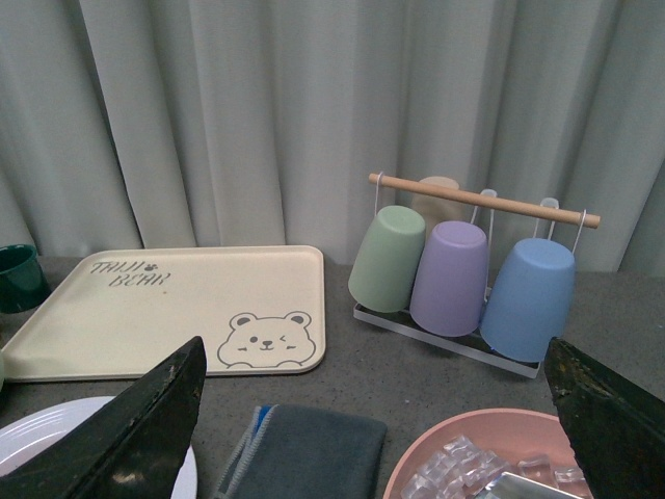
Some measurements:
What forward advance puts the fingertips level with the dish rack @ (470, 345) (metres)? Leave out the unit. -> 0.286
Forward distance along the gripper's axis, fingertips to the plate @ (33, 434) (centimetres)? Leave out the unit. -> 17.5
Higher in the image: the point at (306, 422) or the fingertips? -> the fingertips
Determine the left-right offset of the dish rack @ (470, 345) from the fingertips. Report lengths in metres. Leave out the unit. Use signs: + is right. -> 0.150
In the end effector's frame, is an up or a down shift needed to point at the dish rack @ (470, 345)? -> down
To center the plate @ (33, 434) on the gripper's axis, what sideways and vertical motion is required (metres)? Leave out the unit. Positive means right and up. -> (-0.292, -0.273)
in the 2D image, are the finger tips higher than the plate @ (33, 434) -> yes
